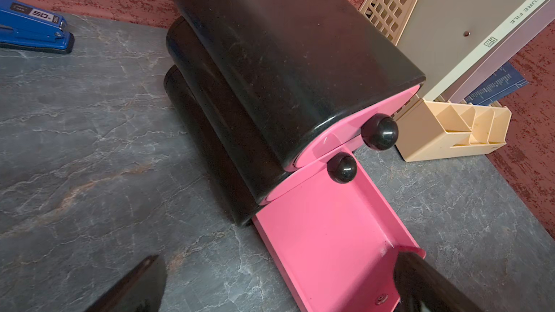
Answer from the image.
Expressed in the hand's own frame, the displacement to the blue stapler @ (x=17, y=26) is 0.302 metres left, 0.059 metres up and 0.236 metres forward.
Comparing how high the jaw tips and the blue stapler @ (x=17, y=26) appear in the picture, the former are lower.
